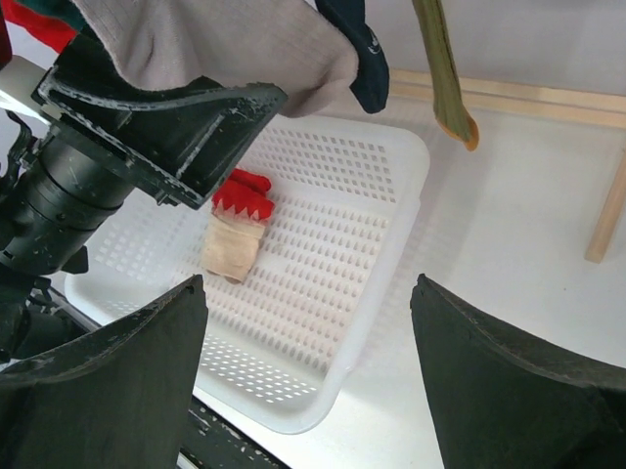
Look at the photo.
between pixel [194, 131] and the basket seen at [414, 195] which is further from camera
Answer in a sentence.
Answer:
The basket seen at [414, 195], it's more distant.
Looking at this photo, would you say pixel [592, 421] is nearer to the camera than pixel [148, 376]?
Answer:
Yep
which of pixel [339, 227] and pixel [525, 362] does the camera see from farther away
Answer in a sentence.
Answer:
The more distant is pixel [339, 227].
